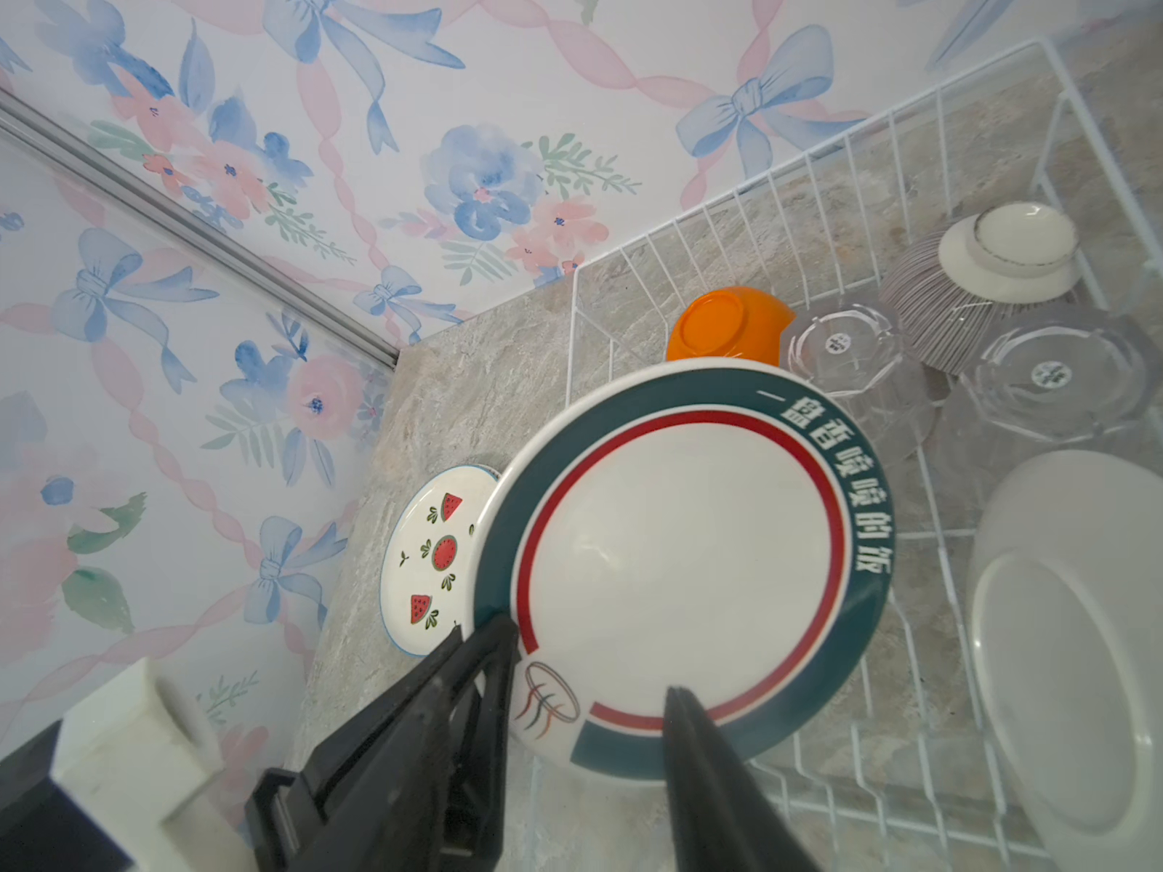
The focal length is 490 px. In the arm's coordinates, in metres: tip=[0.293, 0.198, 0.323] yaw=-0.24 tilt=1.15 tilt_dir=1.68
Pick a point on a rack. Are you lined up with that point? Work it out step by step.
Rack: at (885, 782)
Going straight down, the gripper lands at: (846, 746)
Gap right in the picture ~ 0.015 m
Gap up in the picture ~ -0.018 m
Picture right, in the arm's axes = (cos(yaw), sin(yaw)) = (cos(-0.24), sin(-0.24)) = (0.971, -0.238)
Picture up, in the arm's axes = (-sin(yaw), cos(yaw)) = (0.238, 0.971)
Move = gap right * picture right + gap up * picture up = 0.015 * (0.971, -0.238) + (-0.018) * (0.238, 0.971) = (0.010, -0.021) m
Target = tip + move = (0.293, 0.198) + (0.010, -0.021) = (0.303, 0.177) m
Length of the move = sqrt(0.010**2 + (-0.021)**2) = 0.023 m
Lined up (within 0.02 m)? 0.023 >= 0.02, so no
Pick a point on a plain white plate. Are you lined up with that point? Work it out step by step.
Plain white plate: at (1127, 612)
Going straight down, the gripper lands at: (846, 746)
Gap right in the picture ~ 0.119 m
Gap up in the picture ~ 0.032 m
Picture right, in the arm's axes = (cos(yaw), sin(yaw)) = (cos(-0.24), sin(-0.24)) = (0.971, -0.238)
Picture up, in the arm's axes = (-sin(yaw), cos(yaw)) = (0.238, 0.971)
Move = gap right * picture right + gap up * picture up = 0.119 * (0.971, -0.238) + 0.032 * (0.238, 0.971) = (0.123, 0.003) m
Target = tip + move = (0.293, 0.198) + (0.123, 0.003) = (0.416, 0.201) m
Length of the move = sqrt(0.123**2 + 0.003**2) = 0.123 m
Lined up (within 0.02 m)? 0.123 >= 0.02, so no
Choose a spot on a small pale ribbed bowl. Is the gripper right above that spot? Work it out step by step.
Small pale ribbed bowl: at (948, 319)
Going straight down, the gripper lands at: (846, 746)
Gap right in the picture ~ 0.130 m
Gap up in the picture ~ 0.205 m
Picture right, in the arm's axes = (cos(yaw), sin(yaw)) = (cos(-0.24), sin(-0.24)) = (0.971, -0.238)
Picture up, in the arm's axes = (-sin(yaw), cos(yaw)) = (0.238, 0.971)
Move = gap right * picture right + gap up * picture up = 0.130 * (0.971, -0.238) + 0.205 * (0.238, 0.971) = (0.175, 0.168) m
Target = tip + move = (0.293, 0.198) + (0.175, 0.168) = (0.468, 0.366) m
Length of the move = sqrt(0.175**2 + 0.168**2) = 0.243 m
Lined up (within 0.02 m)? 0.243 >= 0.02, so no
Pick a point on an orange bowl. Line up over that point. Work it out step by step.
Orange bowl: at (735, 322)
Going straight down, the gripper lands at: (846, 746)
Gap right in the picture ~ 0.014 m (as if seen from straight overhead; perspective puts the point's pixel left of the landing spot)
Gap up in the picture ~ 0.263 m
Picture right, in the arm's axes = (cos(yaw), sin(yaw)) = (cos(-0.24), sin(-0.24)) = (0.971, -0.238)
Picture up, in the arm's axes = (-sin(yaw), cos(yaw)) = (0.238, 0.971)
Move = gap right * picture right + gap up * picture up = 0.014 * (0.971, -0.238) + 0.263 * (0.238, 0.971) = (0.076, 0.252) m
Target = tip + move = (0.293, 0.198) + (0.076, 0.252) = (0.369, 0.450) m
Length of the move = sqrt(0.076**2 + 0.252**2) = 0.263 m
Already lined up (within 0.02 m)? 0.263 >= 0.02, so no
